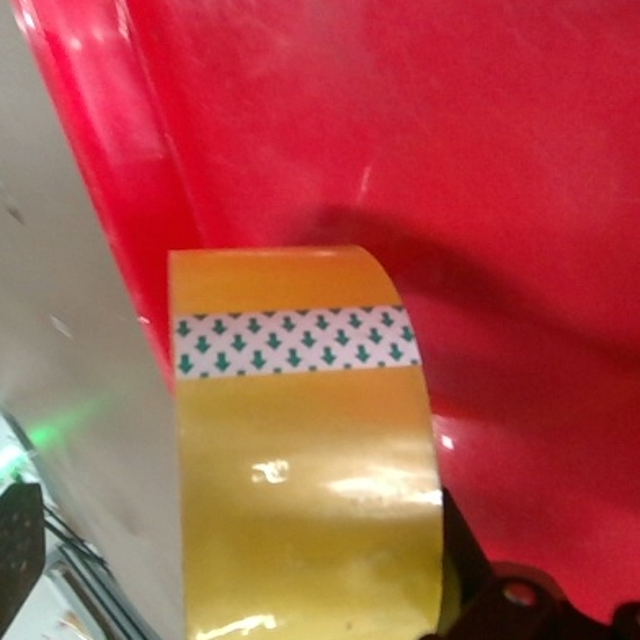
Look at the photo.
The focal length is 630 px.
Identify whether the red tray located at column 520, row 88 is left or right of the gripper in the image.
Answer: right
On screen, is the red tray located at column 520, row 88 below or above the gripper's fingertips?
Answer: above
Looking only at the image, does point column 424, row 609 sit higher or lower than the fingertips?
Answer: lower
